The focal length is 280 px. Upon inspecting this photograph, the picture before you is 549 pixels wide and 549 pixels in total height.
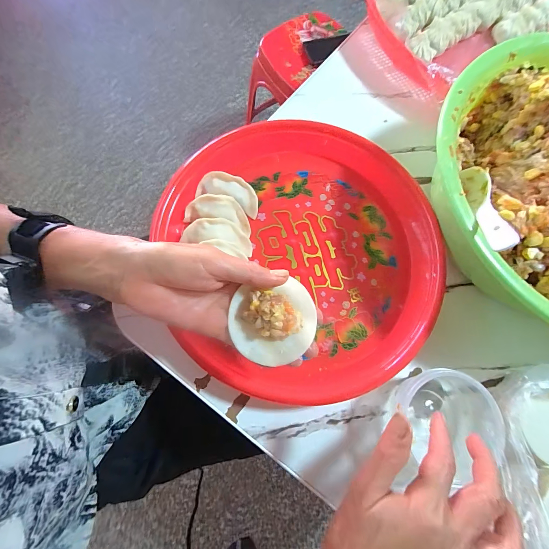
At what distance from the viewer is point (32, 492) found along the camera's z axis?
0.172 m

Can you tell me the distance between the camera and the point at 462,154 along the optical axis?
1.039ft

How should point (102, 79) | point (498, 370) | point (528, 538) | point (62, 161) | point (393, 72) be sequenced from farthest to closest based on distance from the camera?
point (102, 79) > point (62, 161) > point (393, 72) > point (498, 370) > point (528, 538)

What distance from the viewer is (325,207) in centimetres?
34.4

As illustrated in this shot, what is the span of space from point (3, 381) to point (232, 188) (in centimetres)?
25.3

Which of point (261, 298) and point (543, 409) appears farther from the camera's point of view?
point (543, 409)

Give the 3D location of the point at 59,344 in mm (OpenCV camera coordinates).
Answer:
(-176, 58, 226)

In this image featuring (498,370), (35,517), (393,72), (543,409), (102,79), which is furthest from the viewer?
(102,79)

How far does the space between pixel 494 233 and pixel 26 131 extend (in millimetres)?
1478

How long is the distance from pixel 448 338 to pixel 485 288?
8.2 cm

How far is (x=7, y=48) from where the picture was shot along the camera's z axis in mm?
1203

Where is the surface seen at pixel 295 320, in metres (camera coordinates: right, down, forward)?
(0.017, 0.037, 0.222)

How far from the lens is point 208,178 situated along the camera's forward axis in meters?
0.321

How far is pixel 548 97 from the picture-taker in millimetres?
270

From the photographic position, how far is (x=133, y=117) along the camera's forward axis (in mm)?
1092

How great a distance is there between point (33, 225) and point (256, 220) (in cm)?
21.1

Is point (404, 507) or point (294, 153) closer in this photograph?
point (404, 507)

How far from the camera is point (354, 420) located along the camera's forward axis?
29.4cm

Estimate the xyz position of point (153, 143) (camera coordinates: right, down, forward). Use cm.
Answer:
(-47.3, -51.2, 107.6)

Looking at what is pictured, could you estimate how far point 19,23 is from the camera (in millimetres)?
1241

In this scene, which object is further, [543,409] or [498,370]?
[498,370]

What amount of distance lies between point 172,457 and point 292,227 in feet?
1.227

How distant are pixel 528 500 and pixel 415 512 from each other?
0.470 feet
